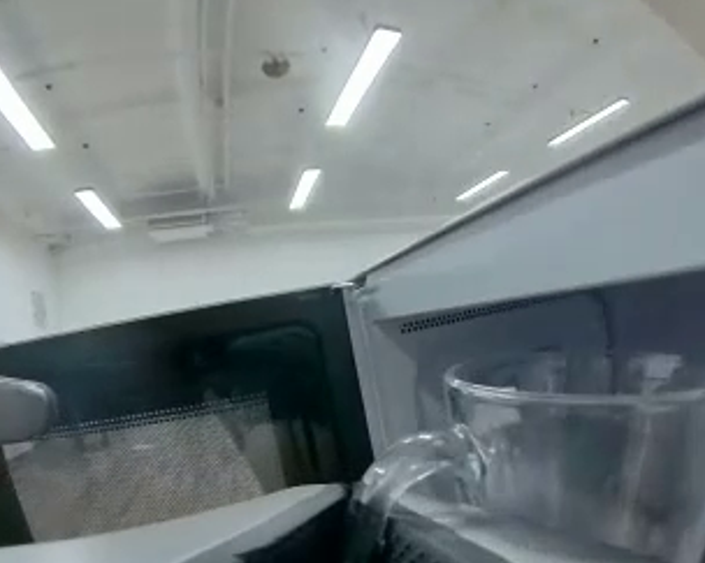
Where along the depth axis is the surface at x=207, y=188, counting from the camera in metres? 5.29 m
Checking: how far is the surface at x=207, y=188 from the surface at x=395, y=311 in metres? 5.79 m
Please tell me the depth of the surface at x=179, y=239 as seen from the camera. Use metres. 5.98 m
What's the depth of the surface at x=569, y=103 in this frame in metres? 4.89 m
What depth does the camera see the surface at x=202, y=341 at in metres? 0.21 m
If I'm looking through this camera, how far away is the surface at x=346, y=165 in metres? 6.13 m
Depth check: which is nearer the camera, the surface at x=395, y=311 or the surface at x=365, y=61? the surface at x=395, y=311
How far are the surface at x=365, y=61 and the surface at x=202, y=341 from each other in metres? 2.91 m
